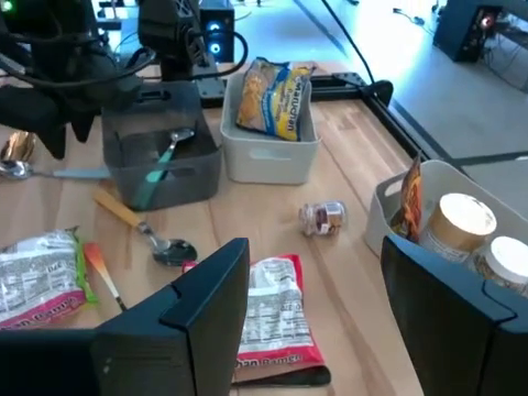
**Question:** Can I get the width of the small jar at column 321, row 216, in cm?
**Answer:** 3.8 cm

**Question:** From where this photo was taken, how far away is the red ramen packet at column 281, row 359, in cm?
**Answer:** 33.0 cm

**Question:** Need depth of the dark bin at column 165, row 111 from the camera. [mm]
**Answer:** 597 mm

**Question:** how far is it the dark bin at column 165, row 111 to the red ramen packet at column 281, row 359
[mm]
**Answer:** 443 mm

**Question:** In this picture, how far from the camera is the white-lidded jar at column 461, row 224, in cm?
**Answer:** 34.7 cm

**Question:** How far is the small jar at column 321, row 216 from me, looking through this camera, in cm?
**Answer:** 44.5 cm

